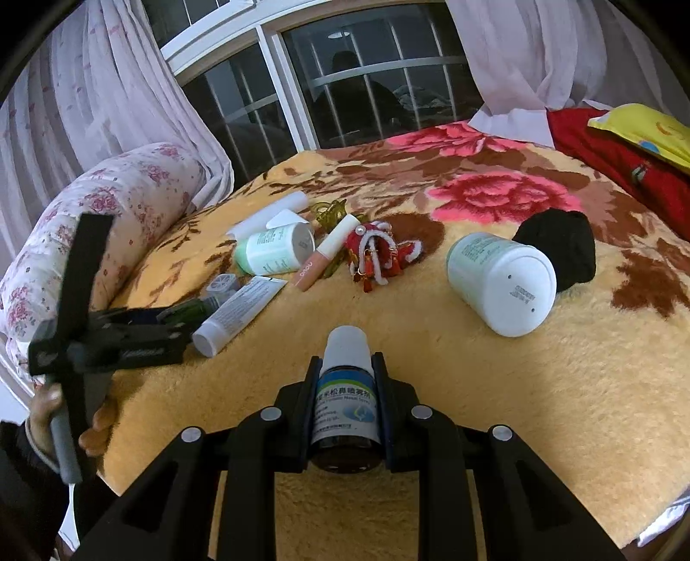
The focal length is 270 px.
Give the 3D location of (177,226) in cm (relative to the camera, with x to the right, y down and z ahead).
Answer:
(-42.4, -18.3, 54.9)

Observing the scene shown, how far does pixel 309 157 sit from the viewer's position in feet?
1.756

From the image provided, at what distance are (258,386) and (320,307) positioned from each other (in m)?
0.087

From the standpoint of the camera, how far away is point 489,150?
1.242 ft

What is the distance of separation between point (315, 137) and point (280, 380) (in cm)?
60.6

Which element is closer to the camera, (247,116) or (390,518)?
(390,518)

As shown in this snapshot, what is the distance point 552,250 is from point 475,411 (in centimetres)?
9.8

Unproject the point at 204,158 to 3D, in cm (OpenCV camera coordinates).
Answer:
(-39.0, -38.4, 57.5)

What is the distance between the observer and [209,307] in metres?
0.224

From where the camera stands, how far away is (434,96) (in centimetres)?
53.4

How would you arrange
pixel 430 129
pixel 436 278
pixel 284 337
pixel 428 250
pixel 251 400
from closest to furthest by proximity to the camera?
pixel 251 400 → pixel 284 337 → pixel 436 278 → pixel 428 250 → pixel 430 129

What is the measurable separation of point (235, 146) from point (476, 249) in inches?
32.45

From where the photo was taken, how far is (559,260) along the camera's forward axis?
0.111 meters

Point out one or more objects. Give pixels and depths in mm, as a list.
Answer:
- nasal spray (346,404): 83 mm

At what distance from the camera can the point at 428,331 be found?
142 millimetres

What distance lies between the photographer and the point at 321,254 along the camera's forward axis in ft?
0.773

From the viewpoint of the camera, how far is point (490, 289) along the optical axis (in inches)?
4.39

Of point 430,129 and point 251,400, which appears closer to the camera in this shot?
point 251,400
